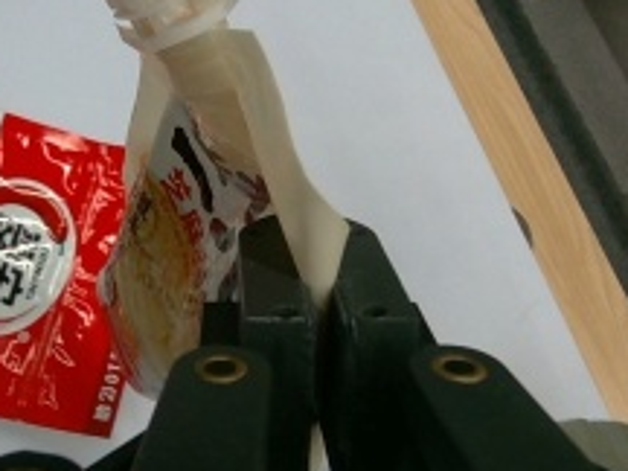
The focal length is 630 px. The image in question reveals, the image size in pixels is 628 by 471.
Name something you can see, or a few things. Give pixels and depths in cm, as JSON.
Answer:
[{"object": "spouted pouch", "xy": [193, 219], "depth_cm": 12.9}]

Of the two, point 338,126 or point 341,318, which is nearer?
point 341,318

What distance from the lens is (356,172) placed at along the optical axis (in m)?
0.42

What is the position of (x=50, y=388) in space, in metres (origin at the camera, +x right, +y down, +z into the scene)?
(-0.126, 0.073, 0.292)

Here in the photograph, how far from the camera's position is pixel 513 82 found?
538 millimetres

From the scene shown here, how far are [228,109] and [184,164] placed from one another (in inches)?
1.24

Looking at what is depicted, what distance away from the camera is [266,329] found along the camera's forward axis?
7.8 centimetres

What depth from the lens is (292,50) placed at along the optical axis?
1.407ft

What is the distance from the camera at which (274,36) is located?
42.7 centimetres

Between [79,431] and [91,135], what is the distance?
16.4cm

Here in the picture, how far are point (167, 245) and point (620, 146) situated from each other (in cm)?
154.2

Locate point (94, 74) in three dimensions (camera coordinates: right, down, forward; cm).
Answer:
(-13.1, -9.6, 36.3)

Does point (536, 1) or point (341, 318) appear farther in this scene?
point (536, 1)

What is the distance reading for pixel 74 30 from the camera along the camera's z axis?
0.37 m

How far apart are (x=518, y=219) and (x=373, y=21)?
0.18 metres

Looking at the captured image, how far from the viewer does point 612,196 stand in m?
1.44

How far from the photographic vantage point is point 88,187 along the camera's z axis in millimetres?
338

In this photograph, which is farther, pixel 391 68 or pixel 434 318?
pixel 391 68
